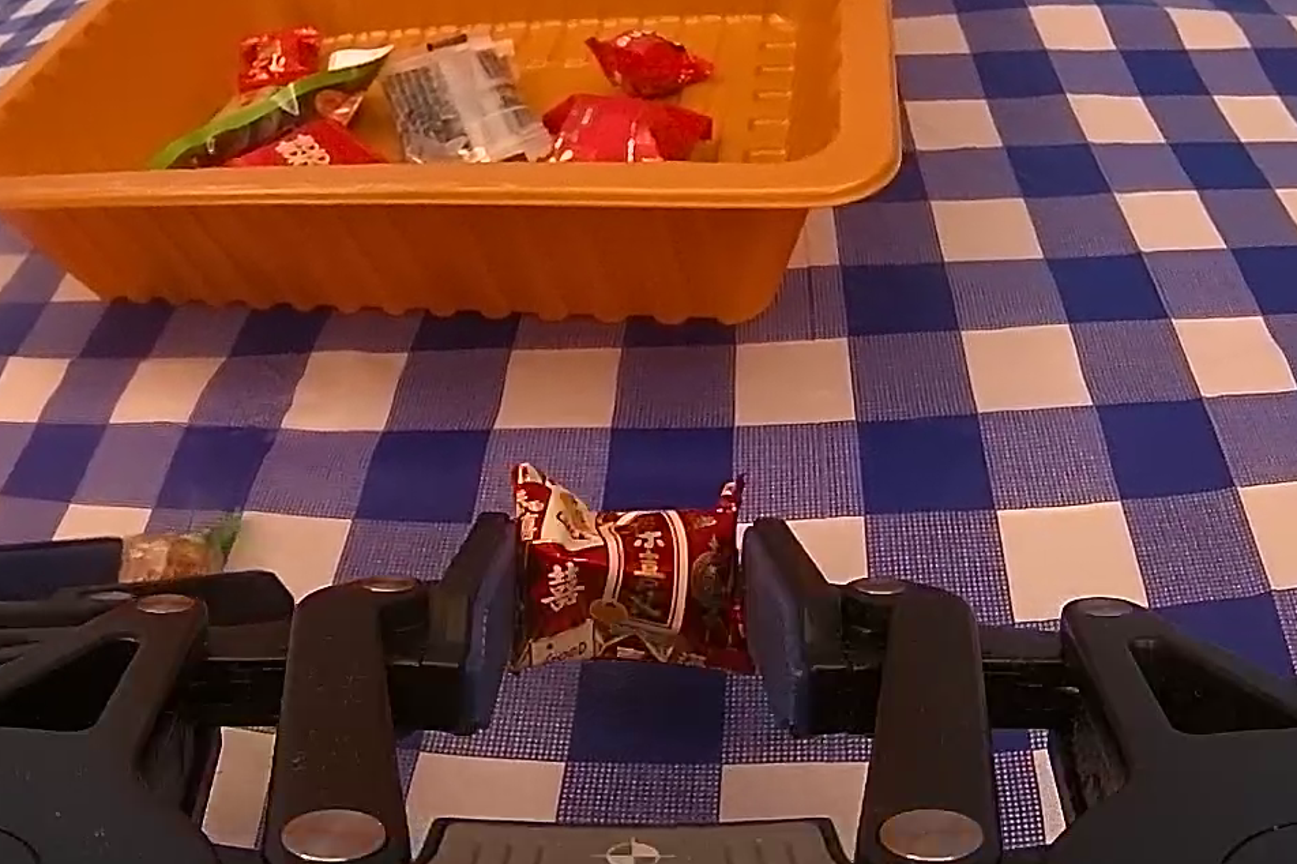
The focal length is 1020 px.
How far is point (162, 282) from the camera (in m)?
0.279
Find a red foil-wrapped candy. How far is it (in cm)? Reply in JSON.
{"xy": [635, 589], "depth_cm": 13.4}
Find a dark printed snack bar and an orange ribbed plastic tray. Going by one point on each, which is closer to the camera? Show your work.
Dark printed snack bar: pixel (451, 105), depth ≈ 30.3 cm
Orange ribbed plastic tray: pixel (417, 255), depth ≈ 24.4 cm
Compare the depths: 24.4 < 30.3
Closer: orange ribbed plastic tray
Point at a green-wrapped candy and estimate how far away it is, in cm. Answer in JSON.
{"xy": [254, 126], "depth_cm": 30.4}
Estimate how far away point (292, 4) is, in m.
0.398
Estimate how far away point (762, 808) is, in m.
0.158
